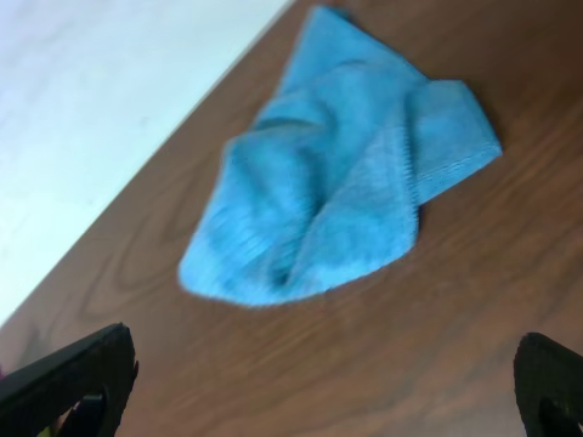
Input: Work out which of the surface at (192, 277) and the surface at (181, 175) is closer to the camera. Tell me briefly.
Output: the surface at (192, 277)
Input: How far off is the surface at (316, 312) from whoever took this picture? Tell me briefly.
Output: It's 290 millimeters away.
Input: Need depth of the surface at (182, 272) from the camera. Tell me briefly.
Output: 362 millimeters.
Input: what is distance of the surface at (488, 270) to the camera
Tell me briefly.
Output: It's 217 millimeters away.
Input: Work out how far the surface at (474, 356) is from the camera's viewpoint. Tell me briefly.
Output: 216 millimeters from the camera.
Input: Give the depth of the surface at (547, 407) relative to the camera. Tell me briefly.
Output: The depth is 78 millimeters.
